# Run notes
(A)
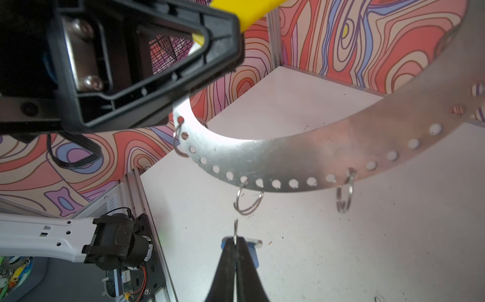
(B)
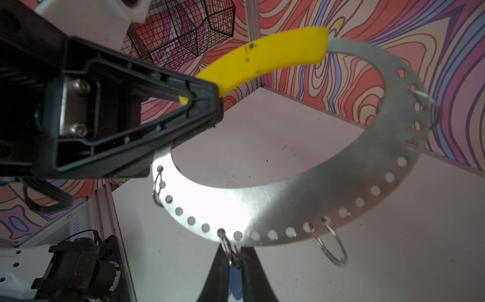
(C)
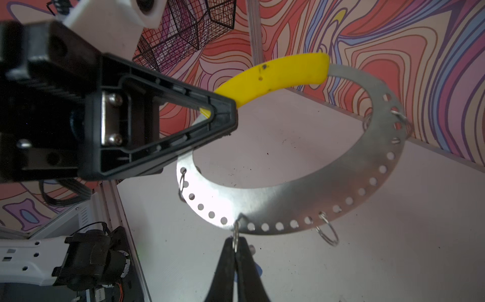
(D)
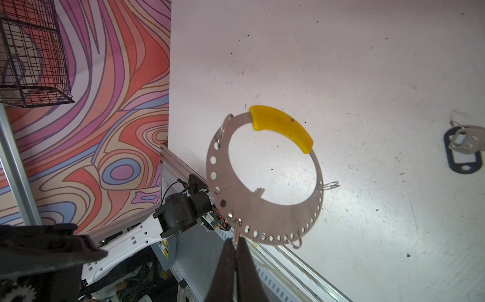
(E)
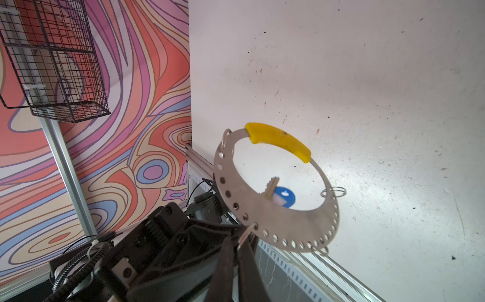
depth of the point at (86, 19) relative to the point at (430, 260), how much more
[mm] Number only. 173
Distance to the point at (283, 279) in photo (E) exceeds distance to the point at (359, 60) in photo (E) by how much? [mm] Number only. 206
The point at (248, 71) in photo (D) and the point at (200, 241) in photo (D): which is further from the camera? point at (200, 241) in photo (D)
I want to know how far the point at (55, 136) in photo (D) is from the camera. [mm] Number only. 454
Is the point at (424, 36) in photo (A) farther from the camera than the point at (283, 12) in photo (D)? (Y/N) Y
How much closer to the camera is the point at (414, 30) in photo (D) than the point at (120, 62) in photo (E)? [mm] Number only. 295
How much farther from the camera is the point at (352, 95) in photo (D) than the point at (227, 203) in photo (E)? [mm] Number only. 138
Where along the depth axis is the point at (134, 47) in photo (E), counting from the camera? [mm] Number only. 497
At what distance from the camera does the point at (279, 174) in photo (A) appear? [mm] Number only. 83
